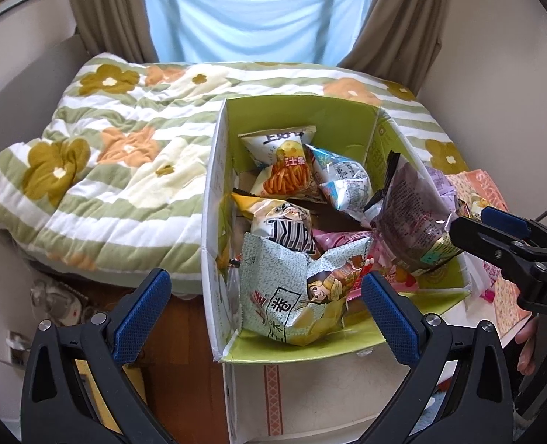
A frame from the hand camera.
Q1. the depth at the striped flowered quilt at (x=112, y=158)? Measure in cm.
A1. 53.2

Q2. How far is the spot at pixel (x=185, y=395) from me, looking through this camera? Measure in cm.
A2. 65.3

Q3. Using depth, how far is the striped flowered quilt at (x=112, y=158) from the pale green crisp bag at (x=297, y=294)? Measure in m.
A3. 0.665

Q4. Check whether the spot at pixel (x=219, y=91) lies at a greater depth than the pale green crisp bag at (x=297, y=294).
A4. yes

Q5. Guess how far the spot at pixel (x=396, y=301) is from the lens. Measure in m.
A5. 0.079

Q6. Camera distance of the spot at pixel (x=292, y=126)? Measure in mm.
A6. 301

